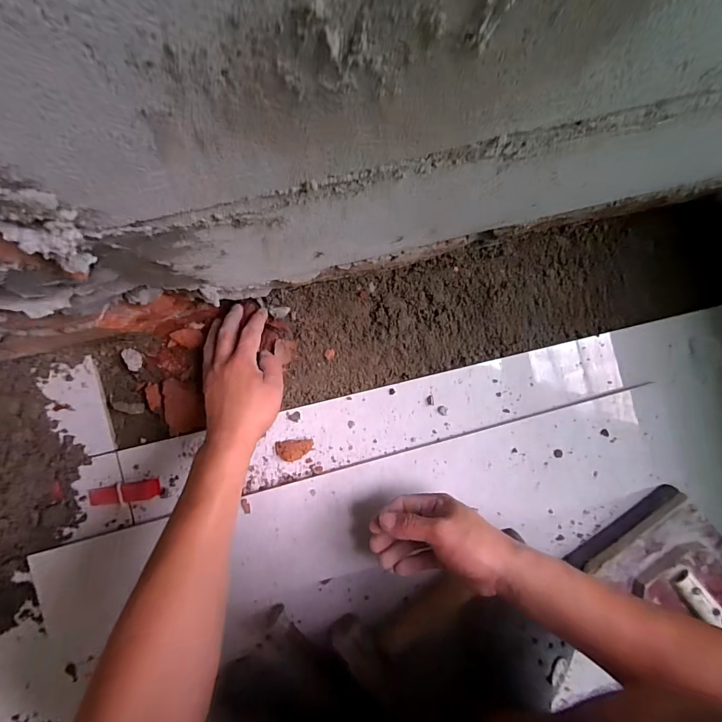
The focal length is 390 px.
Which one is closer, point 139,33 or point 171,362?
point 139,33

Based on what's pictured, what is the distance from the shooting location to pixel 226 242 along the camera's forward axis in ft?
0.783

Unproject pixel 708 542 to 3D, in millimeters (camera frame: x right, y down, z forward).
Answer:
(404, 211, 462)

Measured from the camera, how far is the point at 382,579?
509 millimetres

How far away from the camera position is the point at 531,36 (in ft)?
0.379

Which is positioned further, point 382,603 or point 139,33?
point 382,603

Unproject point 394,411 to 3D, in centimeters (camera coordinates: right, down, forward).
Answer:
(4.2, 6.3, 49.4)

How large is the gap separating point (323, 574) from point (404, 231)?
425 mm

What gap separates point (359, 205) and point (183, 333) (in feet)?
1.139

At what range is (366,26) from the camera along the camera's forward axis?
0.319ft

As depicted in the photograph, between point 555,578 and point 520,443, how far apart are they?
169mm

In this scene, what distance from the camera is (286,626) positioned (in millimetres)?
491

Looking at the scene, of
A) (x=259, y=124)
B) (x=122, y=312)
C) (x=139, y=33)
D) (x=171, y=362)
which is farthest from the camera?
(x=171, y=362)

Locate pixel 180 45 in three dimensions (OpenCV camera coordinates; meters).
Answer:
(-0.043, -0.075, 0.090)

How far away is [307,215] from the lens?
22.4 cm

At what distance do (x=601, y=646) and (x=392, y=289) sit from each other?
0.394 m

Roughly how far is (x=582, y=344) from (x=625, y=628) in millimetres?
299

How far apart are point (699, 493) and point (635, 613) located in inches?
10.65

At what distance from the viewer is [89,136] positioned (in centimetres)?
11.4

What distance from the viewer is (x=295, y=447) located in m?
0.480

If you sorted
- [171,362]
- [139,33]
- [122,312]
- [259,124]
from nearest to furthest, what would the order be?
[139,33] < [259,124] < [122,312] < [171,362]

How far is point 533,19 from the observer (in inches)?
4.31
